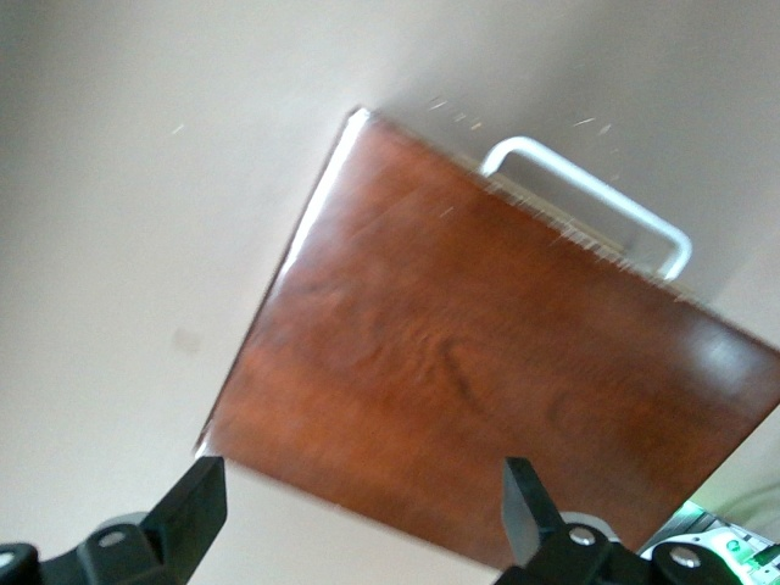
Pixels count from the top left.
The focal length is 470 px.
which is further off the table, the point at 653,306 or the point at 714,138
point at 653,306
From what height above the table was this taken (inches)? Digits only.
19.1
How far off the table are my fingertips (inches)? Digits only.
13.9
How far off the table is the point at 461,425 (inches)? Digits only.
8.2
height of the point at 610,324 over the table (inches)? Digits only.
8.2
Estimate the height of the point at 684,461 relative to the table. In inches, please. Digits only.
8.2
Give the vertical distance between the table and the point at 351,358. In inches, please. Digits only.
8.2
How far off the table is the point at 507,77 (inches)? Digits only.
0.0
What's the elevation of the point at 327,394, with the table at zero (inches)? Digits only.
8.2
